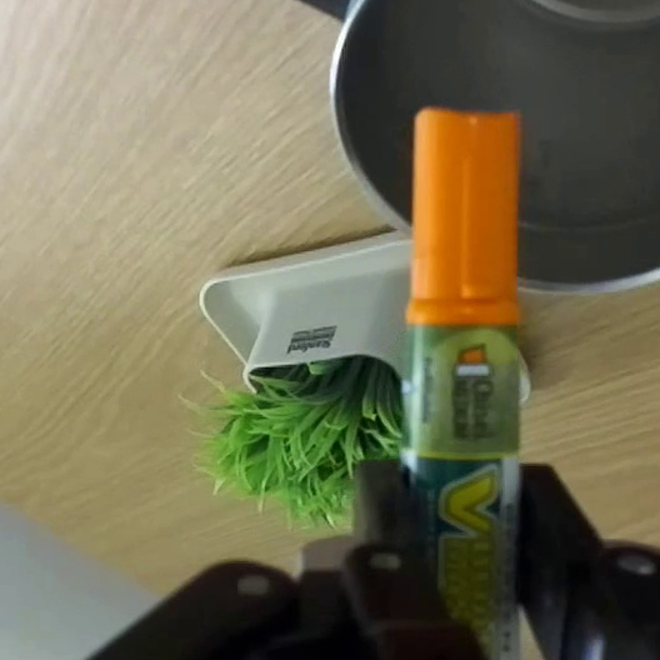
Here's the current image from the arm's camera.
[request] For a 3 cm opening, is the orange cap narrow enough? Reply YES or NO.
[reply] YES
[request] What would a ruler say the orange cap is, lengthwise?
[reply] About 3.5 cm
[request] How far from the marker at x=461, y=388 is the orange cap at x=466, y=141?
[reply] About 4.0 cm
